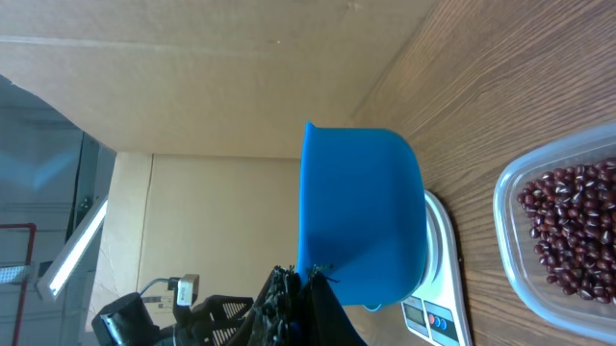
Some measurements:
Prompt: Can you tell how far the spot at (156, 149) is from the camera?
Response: 1.045m

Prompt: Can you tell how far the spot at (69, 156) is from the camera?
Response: 2.516m

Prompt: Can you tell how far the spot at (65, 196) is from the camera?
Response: 2.492m

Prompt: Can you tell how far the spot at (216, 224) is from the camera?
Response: 1.138m

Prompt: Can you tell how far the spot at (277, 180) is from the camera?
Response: 1.206m

